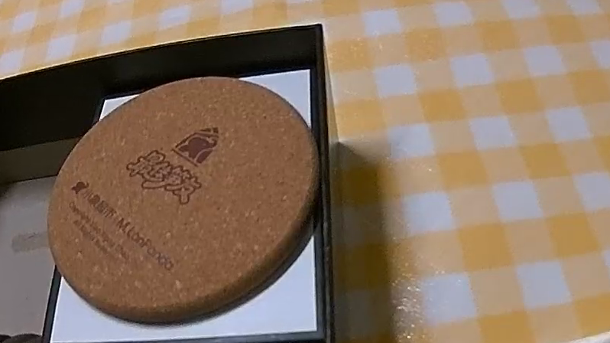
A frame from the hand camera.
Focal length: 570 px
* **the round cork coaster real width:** 9.5 cm
